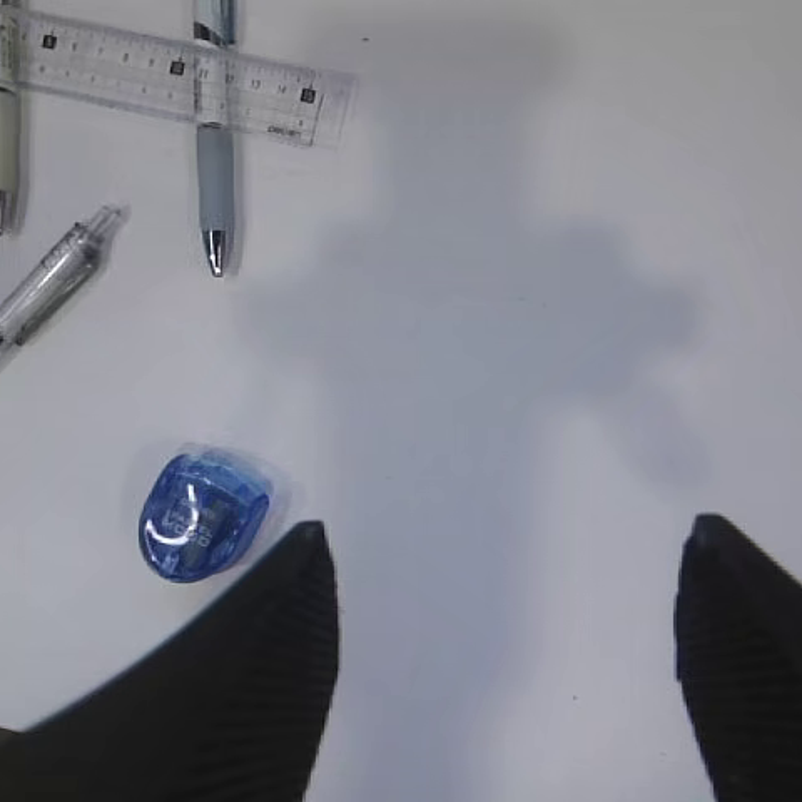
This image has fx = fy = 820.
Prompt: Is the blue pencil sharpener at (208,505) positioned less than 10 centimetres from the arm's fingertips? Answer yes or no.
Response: No.

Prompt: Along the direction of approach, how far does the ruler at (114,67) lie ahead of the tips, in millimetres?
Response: 234 millimetres.

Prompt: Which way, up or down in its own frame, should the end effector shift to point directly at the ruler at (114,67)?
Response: Up.

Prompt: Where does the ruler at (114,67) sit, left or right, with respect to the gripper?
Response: Left.

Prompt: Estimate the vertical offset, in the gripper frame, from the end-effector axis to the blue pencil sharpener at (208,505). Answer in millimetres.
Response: Down: 86 millimetres.

